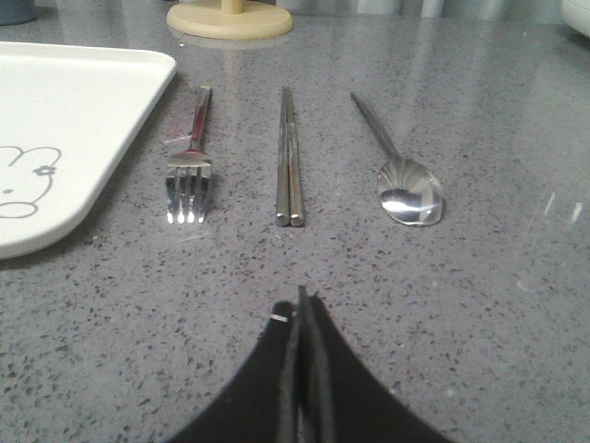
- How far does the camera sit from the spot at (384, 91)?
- From the viewpoint of this photo, the spot at (384, 91) is 0.390 metres away.
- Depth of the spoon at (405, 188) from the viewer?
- The range from the camera to the spoon at (405, 188) is 0.261 metres.
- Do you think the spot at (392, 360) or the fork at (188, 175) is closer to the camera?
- Of the spot at (392, 360) and the fork at (188, 175), the lower depth value goes to the spot at (392, 360).
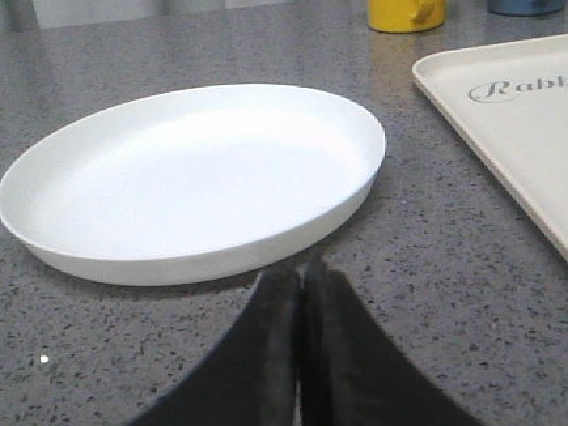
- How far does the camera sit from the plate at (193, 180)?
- From the viewpoint of this photo, the plate at (193, 180) is 0.337 metres away.
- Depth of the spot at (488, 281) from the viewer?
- The range from the camera to the spot at (488, 281) is 0.237 metres.
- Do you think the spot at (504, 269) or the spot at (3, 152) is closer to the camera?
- Of the spot at (504, 269) and the spot at (3, 152), the lower depth value goes to the spot at (504, 269).
